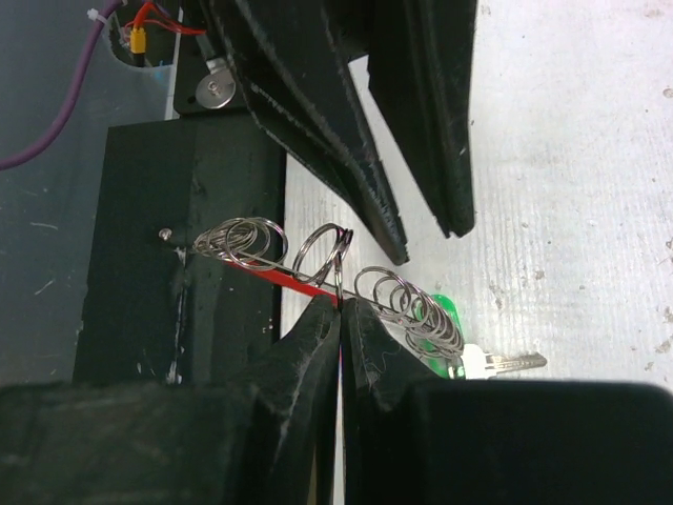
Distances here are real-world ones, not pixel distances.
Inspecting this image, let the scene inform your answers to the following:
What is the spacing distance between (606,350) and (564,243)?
0.203 feet

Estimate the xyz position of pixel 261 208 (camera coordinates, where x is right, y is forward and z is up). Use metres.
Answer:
(-0.049, 0.300, 0.029)

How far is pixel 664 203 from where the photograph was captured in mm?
251

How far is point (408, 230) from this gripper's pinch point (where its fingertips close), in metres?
0.138

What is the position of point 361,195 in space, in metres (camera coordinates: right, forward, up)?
(0.008, 0.144, 0.018)

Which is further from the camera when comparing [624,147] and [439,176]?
[624,147]

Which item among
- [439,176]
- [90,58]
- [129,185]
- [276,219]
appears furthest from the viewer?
[90,58]

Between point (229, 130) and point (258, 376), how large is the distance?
10.47 inches

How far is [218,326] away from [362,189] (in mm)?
178

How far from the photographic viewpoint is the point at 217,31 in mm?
147

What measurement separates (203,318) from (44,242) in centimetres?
13.8

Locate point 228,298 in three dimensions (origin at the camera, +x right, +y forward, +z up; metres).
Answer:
(-0.067, 0.288, -0.029)

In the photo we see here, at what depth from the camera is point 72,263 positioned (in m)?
0.317

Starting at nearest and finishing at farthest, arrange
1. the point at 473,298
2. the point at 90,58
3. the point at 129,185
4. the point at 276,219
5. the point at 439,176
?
1. the point at 439,176
2. the point at 473,298
3. the point at 276,219
4. the point at 129,185
5. the point at 90,58

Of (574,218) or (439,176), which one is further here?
(574,218)

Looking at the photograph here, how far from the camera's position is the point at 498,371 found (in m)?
0.245

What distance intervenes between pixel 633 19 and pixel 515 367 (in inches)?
9.23

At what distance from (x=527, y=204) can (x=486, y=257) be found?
4.0cm

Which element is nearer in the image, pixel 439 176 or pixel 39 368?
pixel 439 176

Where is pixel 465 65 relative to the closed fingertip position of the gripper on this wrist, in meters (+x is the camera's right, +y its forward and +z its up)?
(0.035, -0.024, 0.070)

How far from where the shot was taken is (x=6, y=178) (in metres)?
0.349

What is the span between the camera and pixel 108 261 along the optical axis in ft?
1.020

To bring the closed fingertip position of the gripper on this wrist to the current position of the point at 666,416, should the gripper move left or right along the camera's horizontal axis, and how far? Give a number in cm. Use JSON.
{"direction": "right", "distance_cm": 2.3}

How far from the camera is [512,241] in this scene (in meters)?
0.262

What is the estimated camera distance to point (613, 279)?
0.246 metres

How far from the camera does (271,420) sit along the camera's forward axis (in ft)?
0.141

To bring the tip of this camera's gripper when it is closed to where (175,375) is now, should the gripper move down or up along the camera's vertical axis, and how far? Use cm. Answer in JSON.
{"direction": "down", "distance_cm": 5.7}
